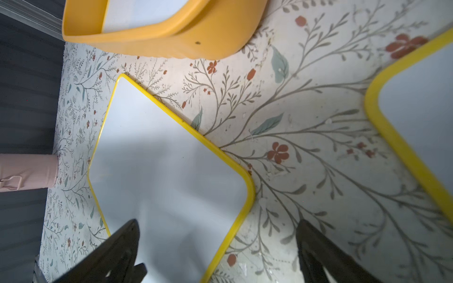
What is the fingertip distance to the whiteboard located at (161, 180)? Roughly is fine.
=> The straight-line distance between the gripper tips and the whiteboard located at (161, 180) is 12 cm.
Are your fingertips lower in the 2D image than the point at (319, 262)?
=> No.
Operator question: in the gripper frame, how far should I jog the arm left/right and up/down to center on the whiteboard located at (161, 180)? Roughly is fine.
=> In the gripper's own frame, pointing the fingers straight at the whiteboard located at (161, 180) calls for a shift of 7 cm to the left and 4 cm down.
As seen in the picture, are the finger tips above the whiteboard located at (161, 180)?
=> No.
